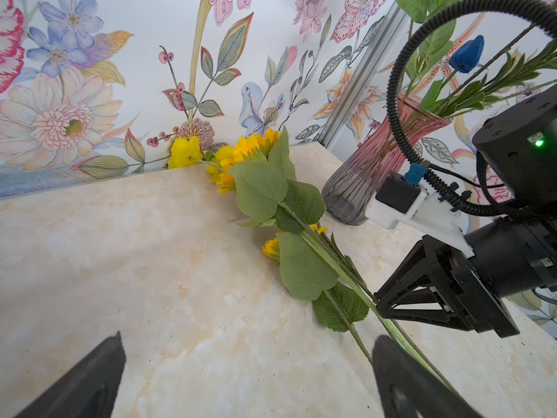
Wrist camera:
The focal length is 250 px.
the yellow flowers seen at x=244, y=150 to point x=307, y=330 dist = 22.2 centimeters
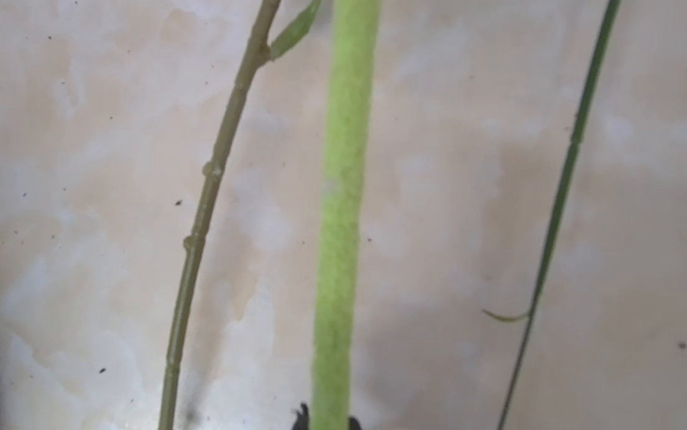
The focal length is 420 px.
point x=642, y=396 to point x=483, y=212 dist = 5.5 centimeters
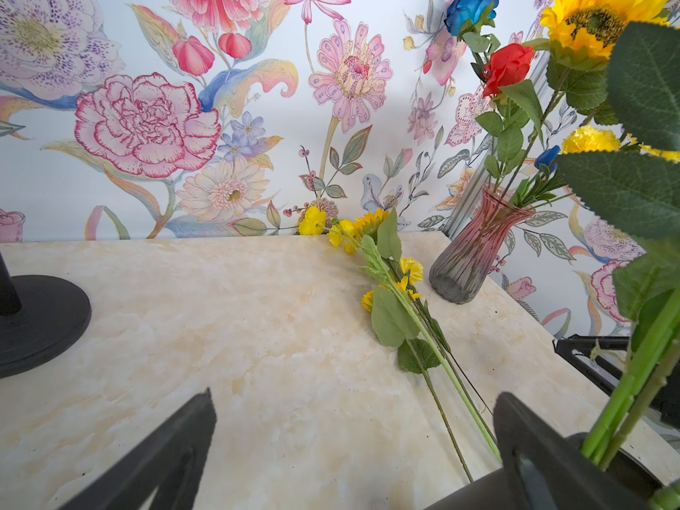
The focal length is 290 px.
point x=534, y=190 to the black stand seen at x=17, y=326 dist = 65.0 centimeters
